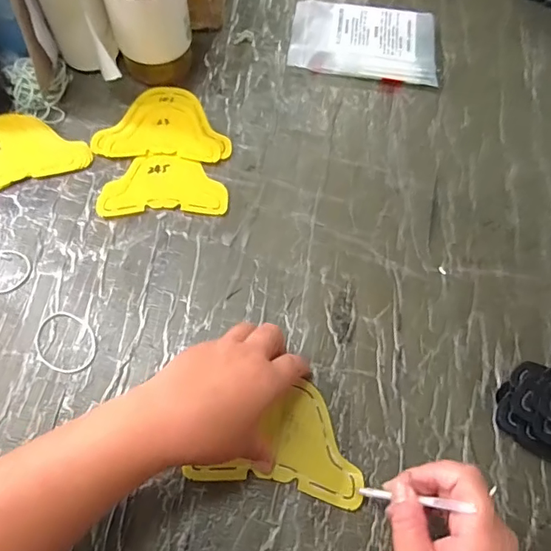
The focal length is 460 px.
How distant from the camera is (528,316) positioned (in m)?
0.44

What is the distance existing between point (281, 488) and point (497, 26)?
0.60m

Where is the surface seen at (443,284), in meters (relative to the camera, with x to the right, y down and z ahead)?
(0.163, 0.009, 0.451)

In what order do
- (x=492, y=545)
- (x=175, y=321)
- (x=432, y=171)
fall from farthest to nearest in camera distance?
(x=432, y=171), (x=175, y=321), (x=492, y=545)

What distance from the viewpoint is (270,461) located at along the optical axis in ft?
1.23

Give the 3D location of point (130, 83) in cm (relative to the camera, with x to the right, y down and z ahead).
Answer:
(-16.7, -22.0, 53.5)

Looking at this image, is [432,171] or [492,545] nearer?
[492,545]

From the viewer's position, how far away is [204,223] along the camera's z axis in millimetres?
470

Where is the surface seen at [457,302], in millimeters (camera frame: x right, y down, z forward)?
(173, 26, 444)

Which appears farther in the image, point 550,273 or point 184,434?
point 550,273

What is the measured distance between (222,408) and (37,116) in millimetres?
396

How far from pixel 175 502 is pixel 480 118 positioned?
507 mm

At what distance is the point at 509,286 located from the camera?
0.45 metres

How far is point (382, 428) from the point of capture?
393 mm

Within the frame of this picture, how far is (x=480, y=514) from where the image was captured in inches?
10.55

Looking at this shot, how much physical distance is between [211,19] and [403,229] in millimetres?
341

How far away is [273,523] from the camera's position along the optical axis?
358 millimetres

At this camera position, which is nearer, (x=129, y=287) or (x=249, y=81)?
(x=129, y=287)

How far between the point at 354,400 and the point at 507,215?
0.26 m

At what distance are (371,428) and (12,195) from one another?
0.41 meters

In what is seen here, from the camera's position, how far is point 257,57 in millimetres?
561

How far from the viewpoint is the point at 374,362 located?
1.370ft

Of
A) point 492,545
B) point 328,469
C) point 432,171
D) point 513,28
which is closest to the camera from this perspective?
point 492,545
